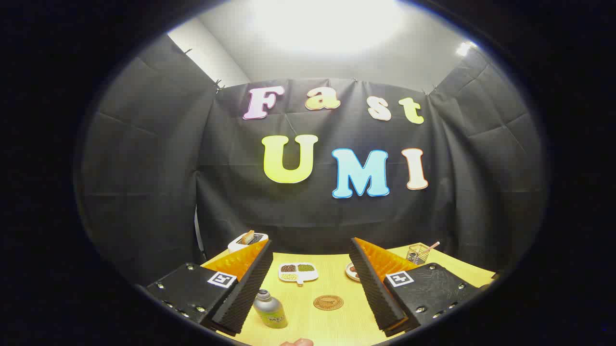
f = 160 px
depth at the spot at (197, 120):
30.5 in.
est. distance the spot at (255, 84) to the spot at (304, 157):
31.6 in.
depth reading for the spot at (199, 90):
28.7 in.
lens-to-spot at (255, 84) distance:
36.4 in.
the spot at (358, 283) camera depth:
16.5 in.
range to the spot at (203, 104):
31.7 in.
